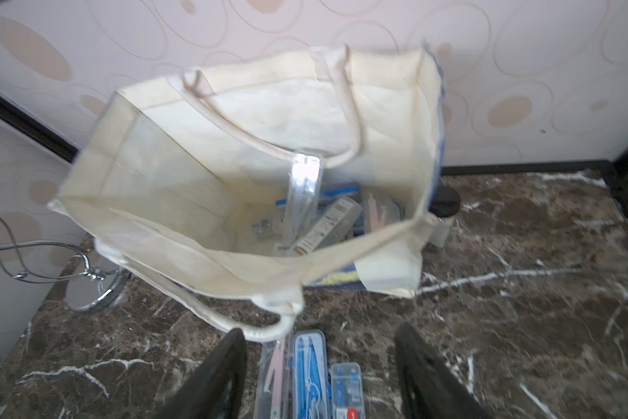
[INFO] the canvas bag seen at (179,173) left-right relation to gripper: left
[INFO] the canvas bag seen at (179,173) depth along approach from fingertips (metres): 0.270
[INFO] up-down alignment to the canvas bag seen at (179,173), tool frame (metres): down by 0.038
